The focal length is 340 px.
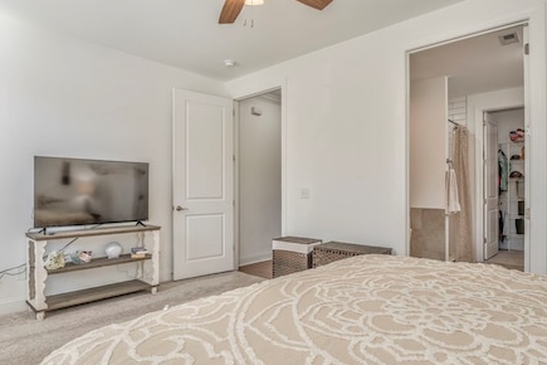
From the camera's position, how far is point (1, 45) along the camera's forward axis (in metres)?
2.95

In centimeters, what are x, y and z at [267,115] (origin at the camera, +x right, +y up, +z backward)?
(-12, 109, -562)

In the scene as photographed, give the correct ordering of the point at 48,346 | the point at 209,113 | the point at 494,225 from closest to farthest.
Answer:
the point at 48,346 < the point at 209,113 < the point at 494,225

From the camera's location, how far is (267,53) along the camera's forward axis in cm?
379

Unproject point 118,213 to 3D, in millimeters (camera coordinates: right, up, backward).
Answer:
(-1594, -320, -3431)

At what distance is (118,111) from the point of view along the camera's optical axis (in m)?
3.69

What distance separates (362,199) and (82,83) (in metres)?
3.05

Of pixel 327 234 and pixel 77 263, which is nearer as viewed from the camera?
pixel 77 263

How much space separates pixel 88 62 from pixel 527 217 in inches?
163

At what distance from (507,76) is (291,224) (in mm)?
3353

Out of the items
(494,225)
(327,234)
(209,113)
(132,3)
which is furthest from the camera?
(494,225)

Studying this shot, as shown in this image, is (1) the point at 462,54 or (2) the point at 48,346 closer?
(2) the point at 48,346

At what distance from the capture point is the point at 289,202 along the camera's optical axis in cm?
395

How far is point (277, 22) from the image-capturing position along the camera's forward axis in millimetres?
3061

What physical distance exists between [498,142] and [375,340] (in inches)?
269

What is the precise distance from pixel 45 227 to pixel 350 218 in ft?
9.25

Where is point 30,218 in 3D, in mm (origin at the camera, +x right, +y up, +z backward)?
(-2259, -336, -3061)

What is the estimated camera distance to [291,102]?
13.0ft

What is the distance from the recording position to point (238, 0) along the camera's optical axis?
2.14 meters

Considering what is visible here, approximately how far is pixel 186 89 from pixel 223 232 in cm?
187

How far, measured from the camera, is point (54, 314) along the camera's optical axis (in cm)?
289

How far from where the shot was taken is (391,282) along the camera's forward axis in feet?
4.65

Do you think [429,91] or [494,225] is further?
[494,225]
